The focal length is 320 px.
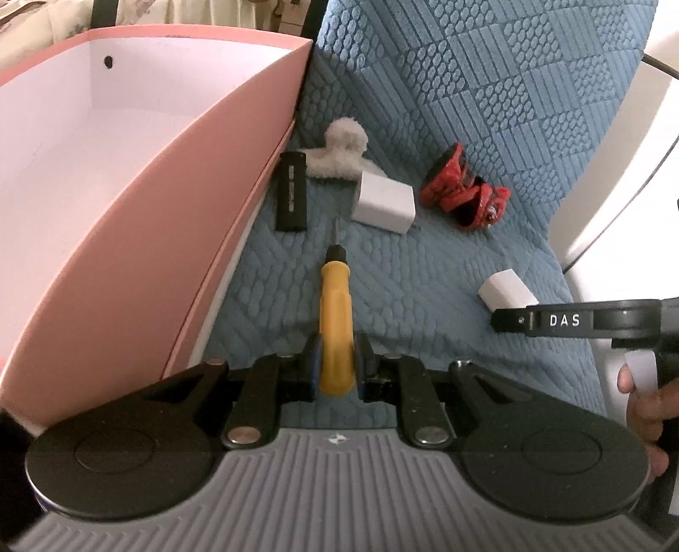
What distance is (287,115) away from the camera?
0.26 m

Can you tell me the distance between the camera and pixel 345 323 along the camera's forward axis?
160 millimetres

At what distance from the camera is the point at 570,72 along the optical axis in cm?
23.3

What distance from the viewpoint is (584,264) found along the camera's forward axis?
40.5cm

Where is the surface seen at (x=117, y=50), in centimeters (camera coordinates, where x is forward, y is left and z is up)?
(23.9, 27.0, 25.9)

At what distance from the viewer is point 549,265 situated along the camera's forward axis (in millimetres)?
334

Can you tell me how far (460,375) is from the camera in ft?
0.29

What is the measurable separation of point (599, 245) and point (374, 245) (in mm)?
391

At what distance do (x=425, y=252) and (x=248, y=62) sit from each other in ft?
0.84

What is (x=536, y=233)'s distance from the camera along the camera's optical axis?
0.35 m

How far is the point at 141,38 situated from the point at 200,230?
307mm

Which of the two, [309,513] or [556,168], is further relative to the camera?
[556,168]

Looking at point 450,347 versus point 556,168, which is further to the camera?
point 556,168

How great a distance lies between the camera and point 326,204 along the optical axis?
27.5 cm

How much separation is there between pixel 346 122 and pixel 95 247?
0.26 metres

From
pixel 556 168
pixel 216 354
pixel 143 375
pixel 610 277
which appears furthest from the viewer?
pixel 610 277

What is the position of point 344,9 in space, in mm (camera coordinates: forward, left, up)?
(216, -2, 230)

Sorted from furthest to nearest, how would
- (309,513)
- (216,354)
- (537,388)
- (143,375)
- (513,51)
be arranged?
(513,51)
(537,388)
(216,354)
(143,375)
(309,513)

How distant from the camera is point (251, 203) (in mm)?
218

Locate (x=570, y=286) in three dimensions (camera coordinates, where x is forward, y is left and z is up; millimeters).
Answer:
(427, -373, -32)

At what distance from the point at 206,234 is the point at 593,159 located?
1.884 feet

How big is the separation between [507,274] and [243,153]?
8.78 inches

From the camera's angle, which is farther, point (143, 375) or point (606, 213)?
point (606, 213)
